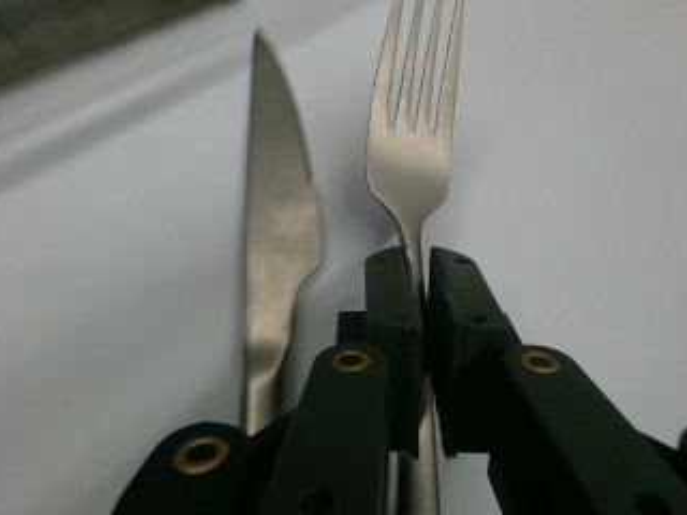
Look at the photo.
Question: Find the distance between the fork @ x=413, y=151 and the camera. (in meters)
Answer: 0.121m

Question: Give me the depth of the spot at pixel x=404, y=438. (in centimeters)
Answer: 7.7cm

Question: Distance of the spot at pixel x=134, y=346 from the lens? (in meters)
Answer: 0.117m

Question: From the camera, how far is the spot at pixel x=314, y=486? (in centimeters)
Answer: 4.8cm

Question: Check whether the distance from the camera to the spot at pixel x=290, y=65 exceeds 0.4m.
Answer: No

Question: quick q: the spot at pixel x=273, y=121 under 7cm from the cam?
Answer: No

